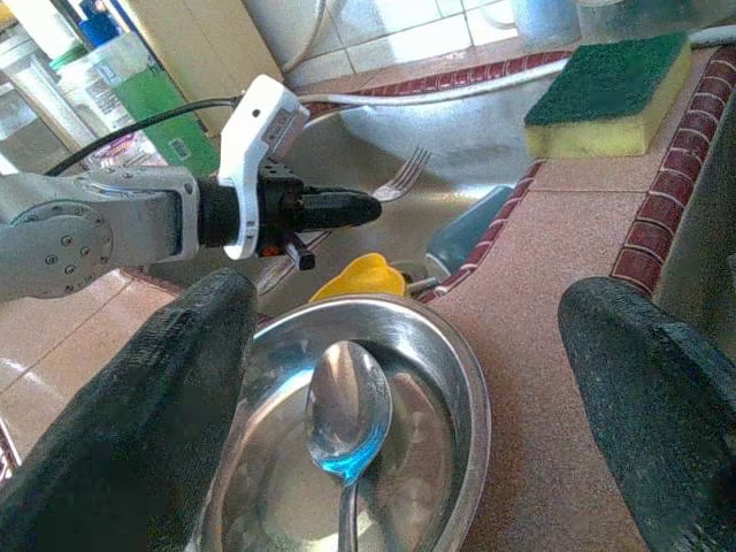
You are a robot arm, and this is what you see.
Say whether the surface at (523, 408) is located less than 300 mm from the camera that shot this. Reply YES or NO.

YES

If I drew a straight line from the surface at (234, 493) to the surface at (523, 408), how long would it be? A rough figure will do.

~124 mm

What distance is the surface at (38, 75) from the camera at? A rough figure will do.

~889 mm

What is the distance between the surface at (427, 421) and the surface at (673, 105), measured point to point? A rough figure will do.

~227 mm

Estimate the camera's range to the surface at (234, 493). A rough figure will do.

~194 mm

